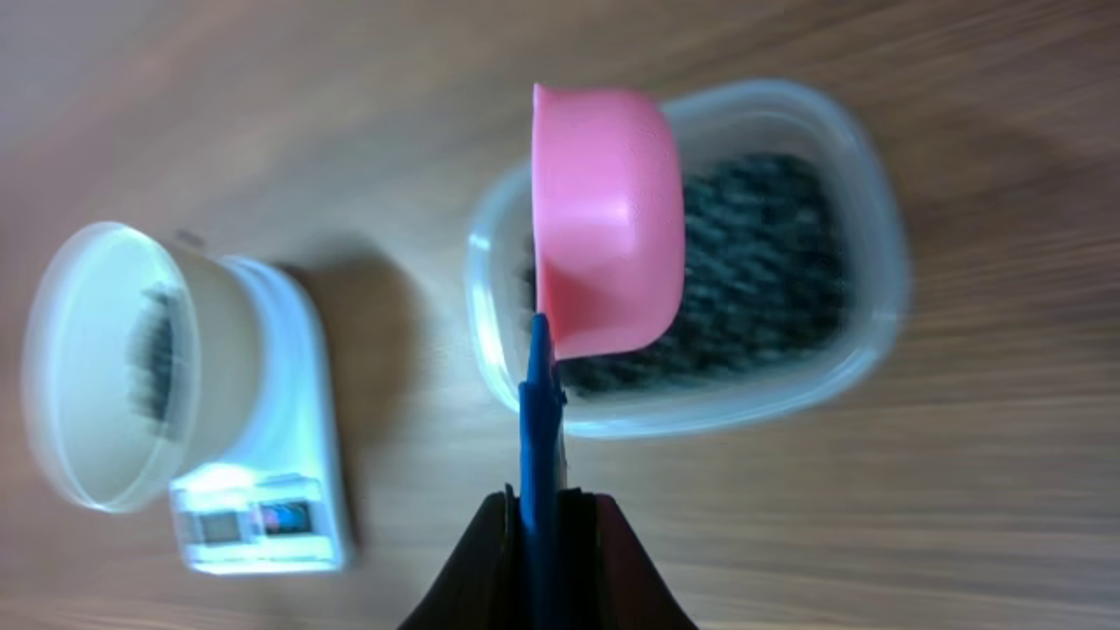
1.7 cm: is the pink scoop located at (608, 198) wider than that?
Options: Yes | No
Yes
Check the length of the pink scoop located at (608, 198).
Options: 1 cm | 3 cm | 6 cm
6 cm
how far apart the pink scoop located at (608, 198) and the scale located at (258, 501)
Options: 23 cm | 37 cm
37 cm
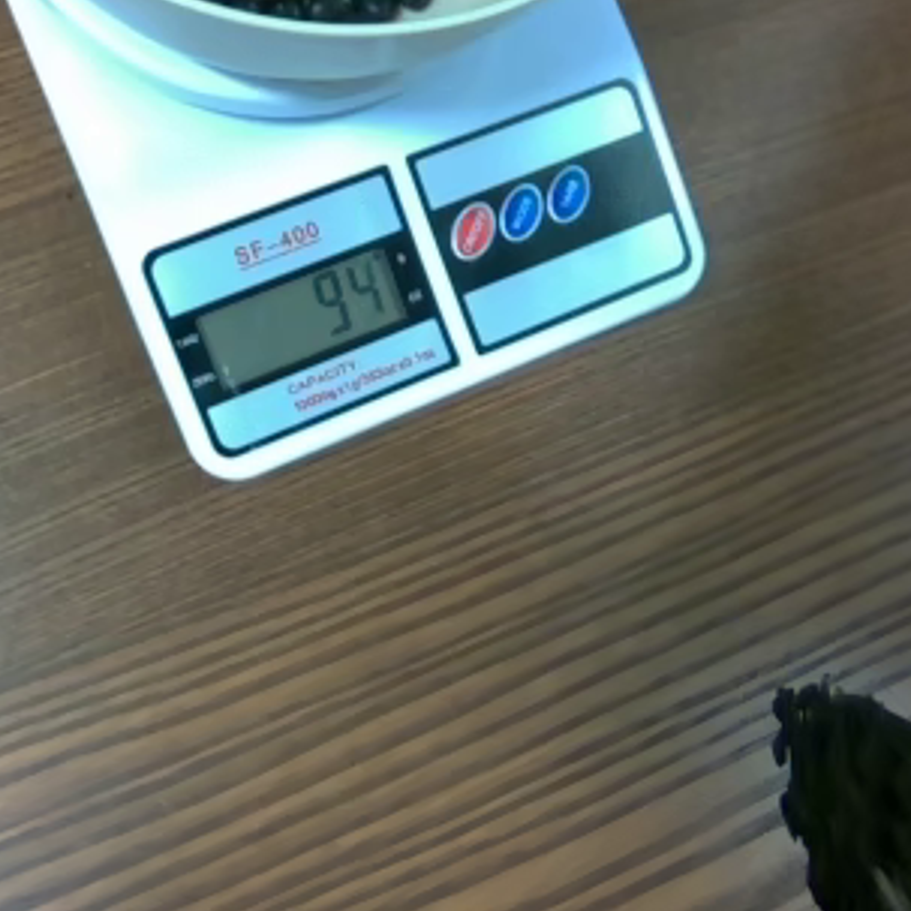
4 cm: is the display located at (332, 308) wider than that?
Options: Yes | No
No
Check the length of the display located at (332, 308).
Options: 5 cm | 10 cm | 20 cm | 41 cm
5 cm
how far apart the white scale located at (371, 248) and the display located at (332, 308)
Options: 2 cm | 3 cm
2 cm
